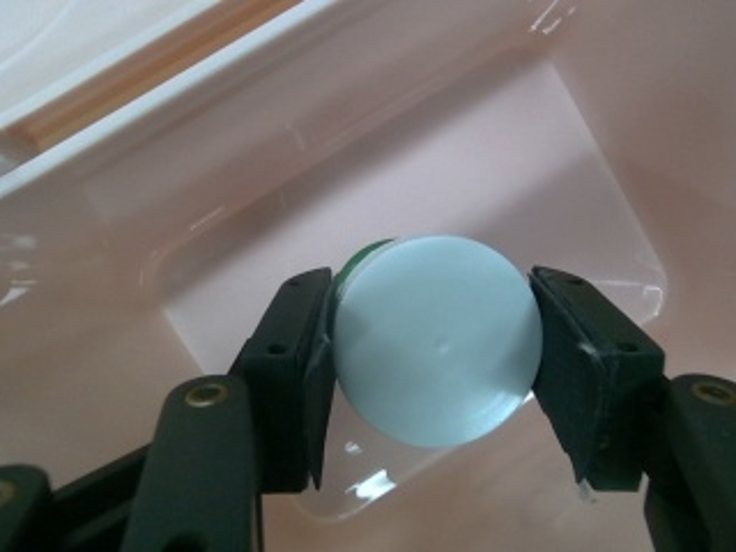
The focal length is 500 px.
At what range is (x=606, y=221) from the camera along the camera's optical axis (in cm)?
22.8

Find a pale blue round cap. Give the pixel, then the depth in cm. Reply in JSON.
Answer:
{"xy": [438, 339], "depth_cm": 8.2}

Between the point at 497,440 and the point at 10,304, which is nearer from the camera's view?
the point at 10,304

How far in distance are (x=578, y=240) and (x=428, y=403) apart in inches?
6.84

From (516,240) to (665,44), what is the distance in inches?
3.65

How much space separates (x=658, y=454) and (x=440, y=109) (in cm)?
17.9

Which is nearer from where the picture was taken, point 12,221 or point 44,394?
point 12,221

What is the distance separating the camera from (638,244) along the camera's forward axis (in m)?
0.23

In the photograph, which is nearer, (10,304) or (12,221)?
(12,221)

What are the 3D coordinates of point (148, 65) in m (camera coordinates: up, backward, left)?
(0.041, -0.097, 0.043)

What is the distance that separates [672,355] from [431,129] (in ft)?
0.48

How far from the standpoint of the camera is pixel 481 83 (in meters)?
0.22

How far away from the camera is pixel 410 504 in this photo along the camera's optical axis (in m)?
0.23

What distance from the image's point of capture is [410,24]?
0.679 ft

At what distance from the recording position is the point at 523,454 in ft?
0.77

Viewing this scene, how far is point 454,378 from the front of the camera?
3.22 inches

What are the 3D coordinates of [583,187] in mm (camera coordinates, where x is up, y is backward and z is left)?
(41, -226, -99)

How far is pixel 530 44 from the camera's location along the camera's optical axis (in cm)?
21.7
